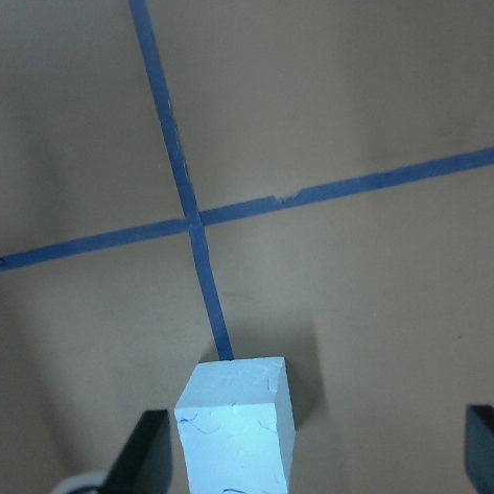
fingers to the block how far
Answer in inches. 4.8 inches.
